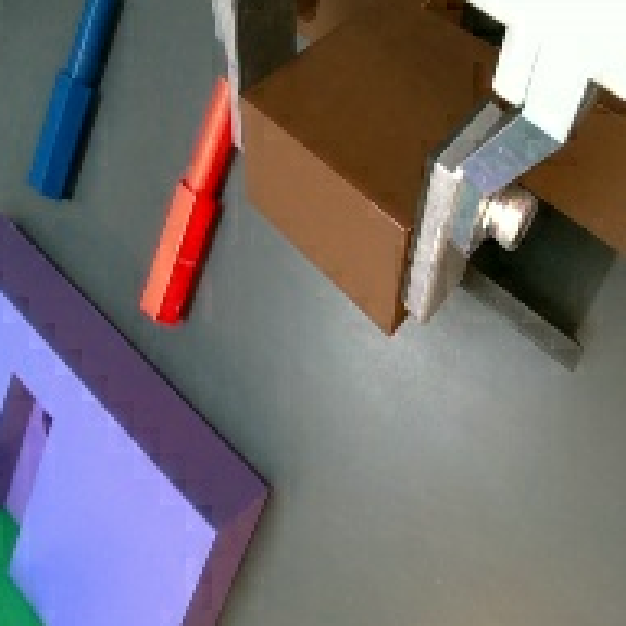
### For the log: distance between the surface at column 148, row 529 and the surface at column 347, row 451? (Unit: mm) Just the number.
96

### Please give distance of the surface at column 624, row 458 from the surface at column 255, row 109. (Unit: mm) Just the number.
176

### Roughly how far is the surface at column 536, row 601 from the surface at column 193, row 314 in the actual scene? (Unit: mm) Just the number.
197

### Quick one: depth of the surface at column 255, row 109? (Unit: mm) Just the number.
149

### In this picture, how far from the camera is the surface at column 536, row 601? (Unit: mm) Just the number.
220

